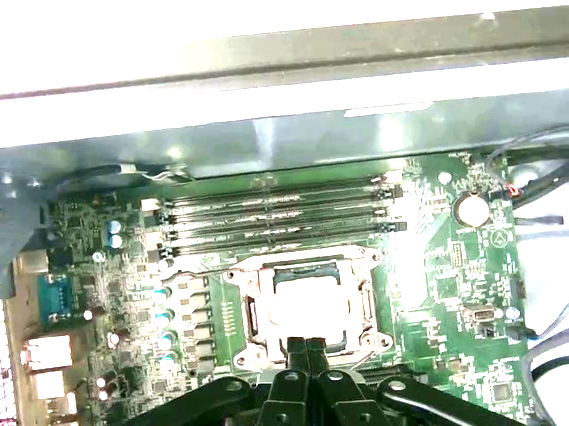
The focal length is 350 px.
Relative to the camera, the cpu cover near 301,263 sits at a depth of 22.5 cm.
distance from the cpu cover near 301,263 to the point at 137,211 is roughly 11.0 cm
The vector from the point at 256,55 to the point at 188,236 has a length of 16.3 cm.
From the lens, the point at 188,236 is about 22.3 cm away.
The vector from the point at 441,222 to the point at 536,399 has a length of 12.9 cm.
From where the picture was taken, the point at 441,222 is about 23.1 cm away.
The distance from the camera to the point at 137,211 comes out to 22.4 cm.
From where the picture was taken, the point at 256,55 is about 7.6 cm away.
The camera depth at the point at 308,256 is 22.5 cm.
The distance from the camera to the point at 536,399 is 22.5 cm.
